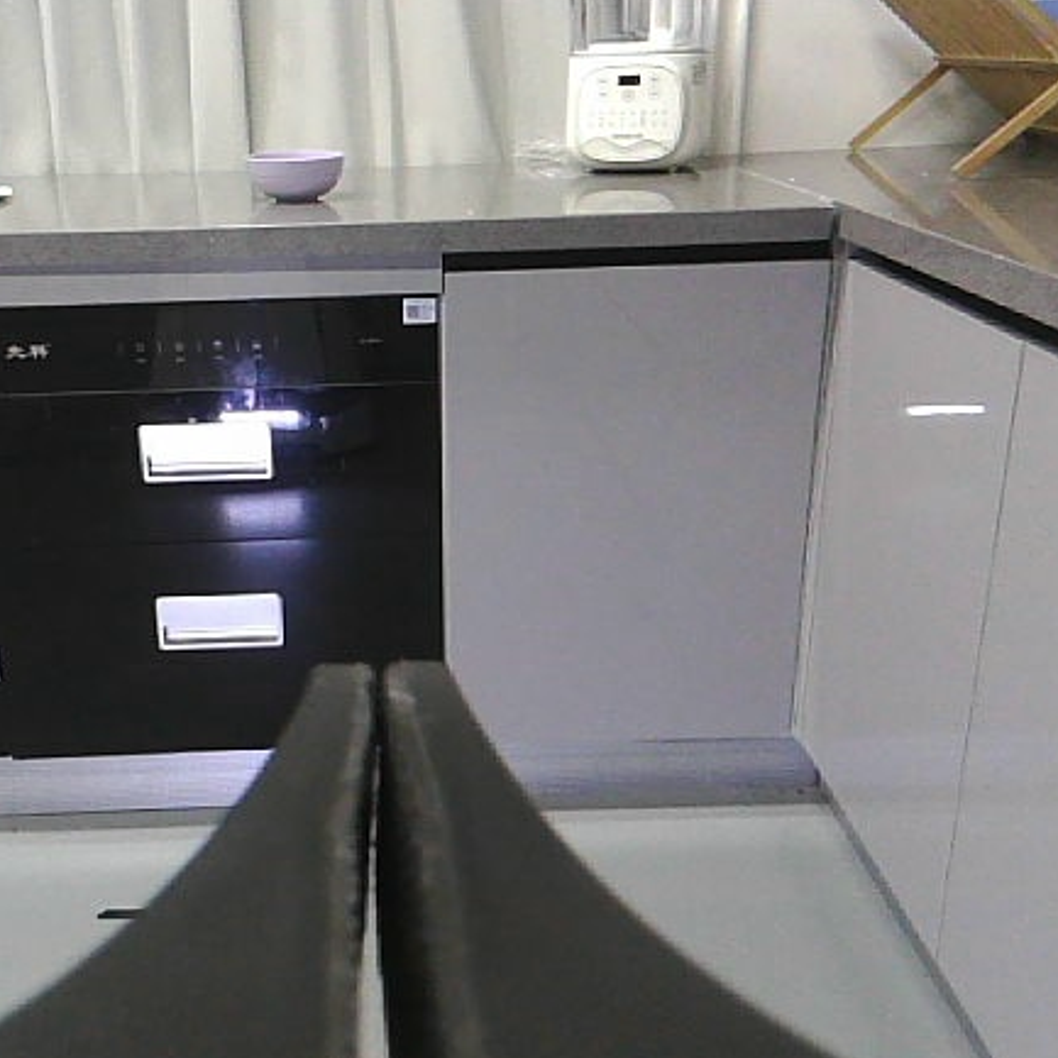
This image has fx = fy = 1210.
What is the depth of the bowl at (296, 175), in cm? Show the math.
Real size ~ 10.9 cm
Opposite edges: (252, 175), (338, 175)
Apparent size = 338 - 252 = 86 px
Depth = focal length * real size / apparent size = 1210 * 10.9 / 86 = 153.4 cm
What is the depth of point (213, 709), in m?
1.627
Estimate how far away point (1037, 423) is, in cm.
99.5
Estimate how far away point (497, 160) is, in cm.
198.5
